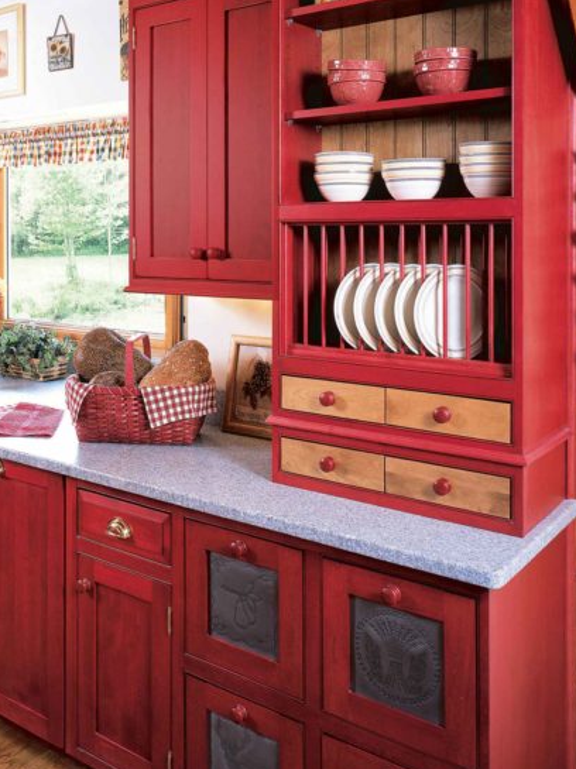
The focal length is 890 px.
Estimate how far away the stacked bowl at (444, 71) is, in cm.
189.9
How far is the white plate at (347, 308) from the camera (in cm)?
209.4
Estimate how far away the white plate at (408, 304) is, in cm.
198.0
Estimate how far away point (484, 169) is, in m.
1.87
